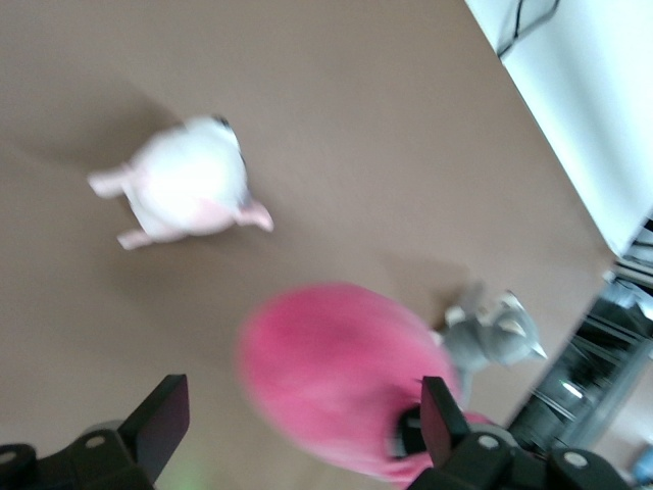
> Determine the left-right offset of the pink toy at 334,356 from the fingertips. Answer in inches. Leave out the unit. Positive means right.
0.5
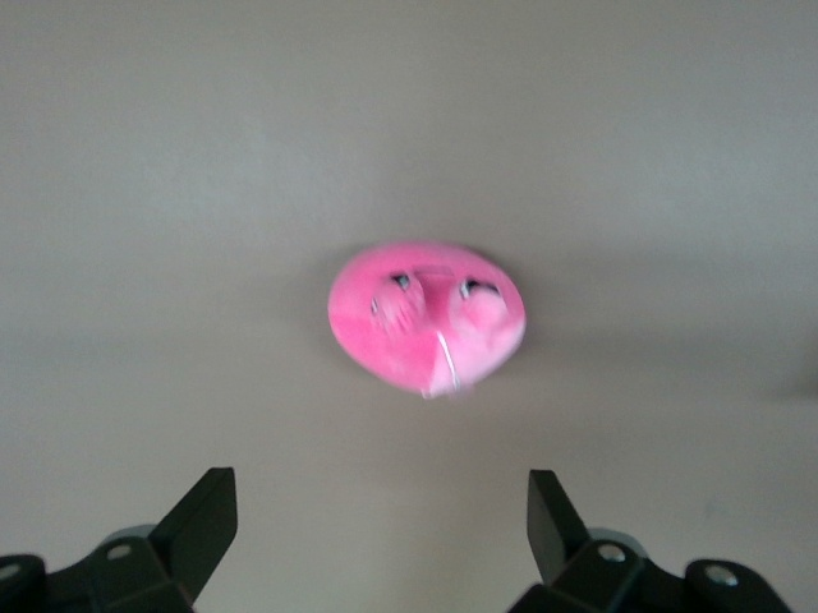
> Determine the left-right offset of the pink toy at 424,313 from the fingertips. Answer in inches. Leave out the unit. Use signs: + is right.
0.8
